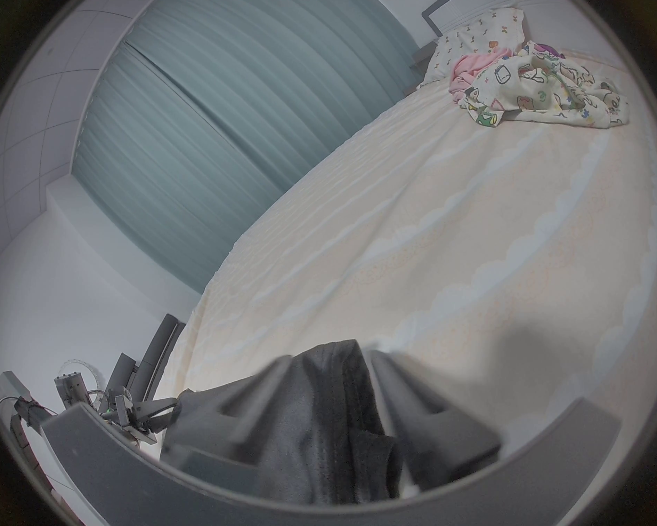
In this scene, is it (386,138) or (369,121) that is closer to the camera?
(386,138)

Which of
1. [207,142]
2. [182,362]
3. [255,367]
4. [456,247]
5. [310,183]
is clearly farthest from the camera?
[207,142]

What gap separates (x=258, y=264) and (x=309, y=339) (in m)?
0.313

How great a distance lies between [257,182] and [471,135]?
147.7 cm

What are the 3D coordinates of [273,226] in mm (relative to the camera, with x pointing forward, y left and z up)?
(599, 190, 126)

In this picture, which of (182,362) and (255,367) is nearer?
(255,367)

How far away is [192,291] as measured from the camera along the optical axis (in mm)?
1895

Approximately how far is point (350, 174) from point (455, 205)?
30.2cm

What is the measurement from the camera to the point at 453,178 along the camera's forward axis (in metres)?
0.148

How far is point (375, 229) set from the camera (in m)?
0.184

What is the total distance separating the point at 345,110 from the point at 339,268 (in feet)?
4.667

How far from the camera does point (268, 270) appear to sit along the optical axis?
1.088 feet

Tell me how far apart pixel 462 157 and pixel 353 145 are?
1.961 ft

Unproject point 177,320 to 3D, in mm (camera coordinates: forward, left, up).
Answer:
(1603, 1695, -648)

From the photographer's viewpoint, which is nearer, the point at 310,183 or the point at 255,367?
the point at 255,367

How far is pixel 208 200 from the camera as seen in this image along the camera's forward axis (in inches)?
54.33

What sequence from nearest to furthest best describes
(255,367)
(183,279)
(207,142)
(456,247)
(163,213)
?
1. (456,247)
2. (255,367)
3. (207,142)
4. (163,213)
5. (183,279)

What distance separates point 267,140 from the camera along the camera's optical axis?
1151mm

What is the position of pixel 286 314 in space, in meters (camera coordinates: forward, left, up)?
(0.196, 0.047, -0.058)

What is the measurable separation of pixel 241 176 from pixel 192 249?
995mm

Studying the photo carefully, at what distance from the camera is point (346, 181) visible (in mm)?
371

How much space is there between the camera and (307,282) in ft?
0.684

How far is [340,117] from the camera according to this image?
109.3 cm
